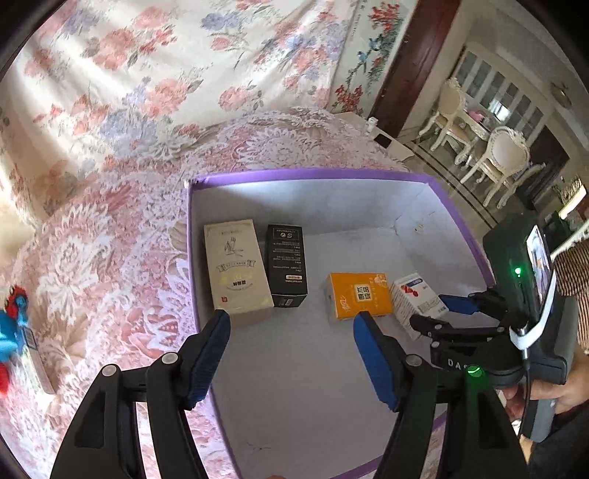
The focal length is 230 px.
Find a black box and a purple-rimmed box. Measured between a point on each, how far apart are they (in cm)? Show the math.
Black box: pixel (285, 251), depth ≈ 23.5 cm
Purple-rimmed box: pixel (299, 409), depth ≈ 19.4 cm
Offset across the image ≈ 16.3 cm
Depth offset = 23.5 - 19.4 = 4.1 cm
Straight-line distance = √(offset across the image² + depth offset²) = √(16.3² + 4.1²) = 16.8 cm
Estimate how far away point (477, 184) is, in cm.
225.9
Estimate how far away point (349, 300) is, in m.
0.233
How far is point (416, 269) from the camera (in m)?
0.310
